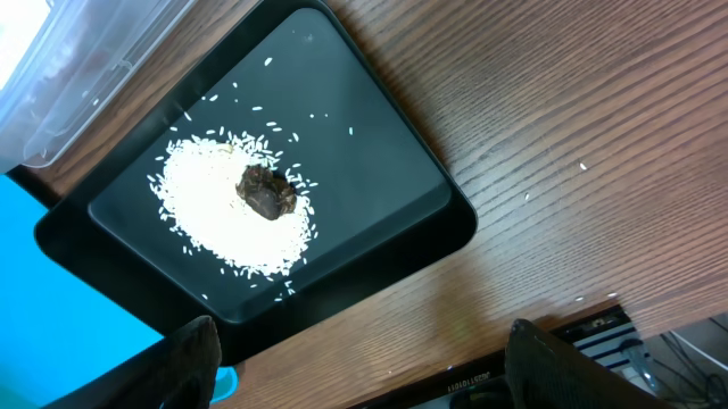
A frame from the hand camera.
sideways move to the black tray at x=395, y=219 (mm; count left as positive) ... -25
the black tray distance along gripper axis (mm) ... 183
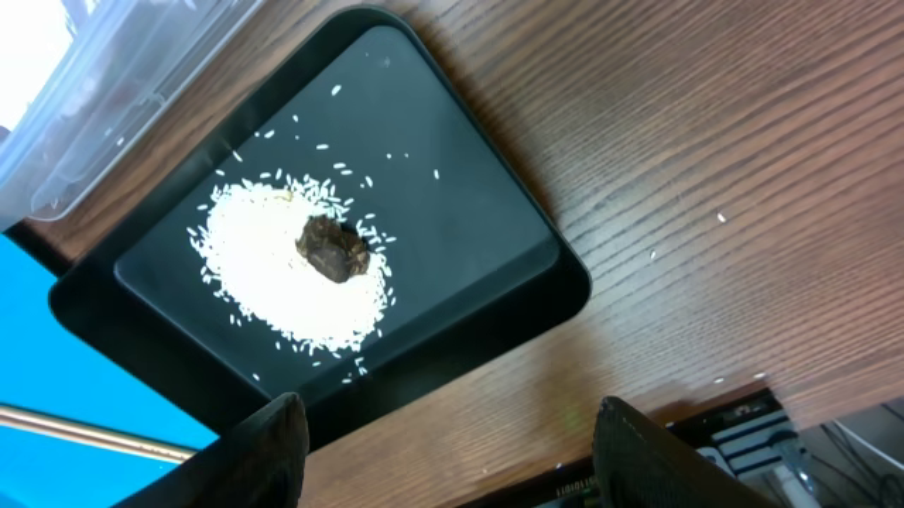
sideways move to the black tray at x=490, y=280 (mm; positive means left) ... -26
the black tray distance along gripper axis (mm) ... 183
